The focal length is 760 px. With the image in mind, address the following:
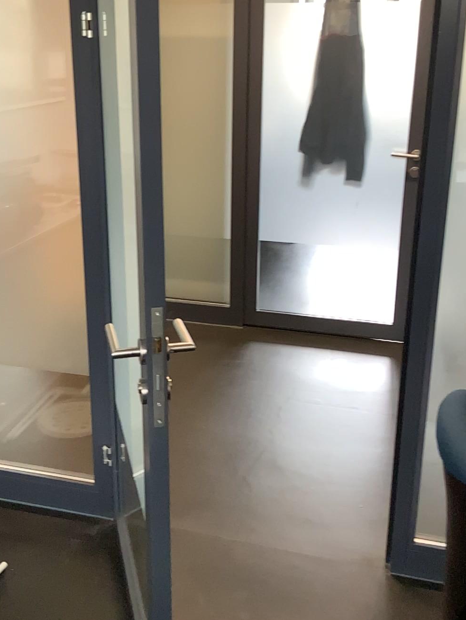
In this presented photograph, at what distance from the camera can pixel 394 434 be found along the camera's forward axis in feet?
7.59

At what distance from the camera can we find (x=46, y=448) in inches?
120

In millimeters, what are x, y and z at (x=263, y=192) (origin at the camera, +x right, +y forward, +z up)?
(162, 4063, 634)

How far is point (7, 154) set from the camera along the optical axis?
7.65ft

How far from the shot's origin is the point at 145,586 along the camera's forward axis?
1653 millimetres

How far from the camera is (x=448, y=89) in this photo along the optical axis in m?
1.91

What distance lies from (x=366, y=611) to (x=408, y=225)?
1122 mm

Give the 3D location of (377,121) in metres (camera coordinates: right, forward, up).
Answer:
(0.73, 3.82, 0.96)

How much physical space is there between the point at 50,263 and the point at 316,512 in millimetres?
1255

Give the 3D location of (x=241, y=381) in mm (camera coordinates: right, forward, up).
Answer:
(41, 3678, -342)

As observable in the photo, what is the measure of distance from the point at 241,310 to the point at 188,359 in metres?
0.55

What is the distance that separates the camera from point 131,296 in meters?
2.39

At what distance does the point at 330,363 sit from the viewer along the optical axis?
12.7 ft

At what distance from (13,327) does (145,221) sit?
50.8 inches

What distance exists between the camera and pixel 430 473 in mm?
2717

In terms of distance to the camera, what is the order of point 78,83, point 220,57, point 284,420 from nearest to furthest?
point 78,83 < point 284,420 < point 220,57

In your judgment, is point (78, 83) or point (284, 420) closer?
point (78, 83)

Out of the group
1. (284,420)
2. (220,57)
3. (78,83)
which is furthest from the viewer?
(220,57)

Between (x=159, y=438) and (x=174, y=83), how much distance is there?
297 cm

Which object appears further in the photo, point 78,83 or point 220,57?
point 220,57

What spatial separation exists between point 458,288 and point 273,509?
1.08 m

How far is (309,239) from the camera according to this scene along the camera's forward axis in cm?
410
